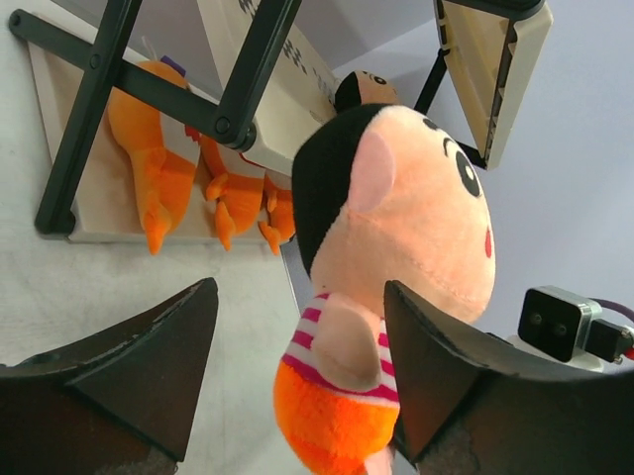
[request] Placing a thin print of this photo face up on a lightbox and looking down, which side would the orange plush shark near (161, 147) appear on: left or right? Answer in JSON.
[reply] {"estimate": "left"}
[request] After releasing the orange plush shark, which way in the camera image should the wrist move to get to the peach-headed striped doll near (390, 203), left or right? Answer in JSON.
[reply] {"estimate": "right"}
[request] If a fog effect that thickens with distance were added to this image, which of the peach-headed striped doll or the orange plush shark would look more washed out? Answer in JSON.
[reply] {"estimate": "the orange plush shark"}
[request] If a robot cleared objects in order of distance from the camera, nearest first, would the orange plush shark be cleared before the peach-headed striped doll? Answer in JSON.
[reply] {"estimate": "no"}
